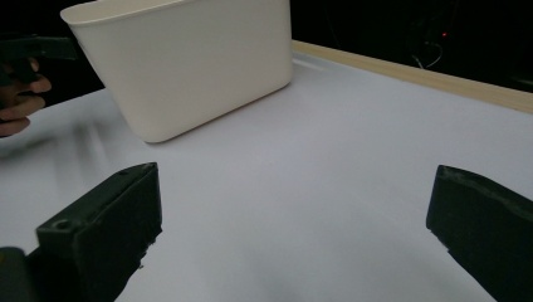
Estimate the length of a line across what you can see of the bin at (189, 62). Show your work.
Real size ≈ 24.6 cm
Opposite edges: (94, 71), (292, 71)
Size in the image = 292 − 94 = 198 px
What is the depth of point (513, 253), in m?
0.06
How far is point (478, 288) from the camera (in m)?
0.16
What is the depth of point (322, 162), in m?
0.27
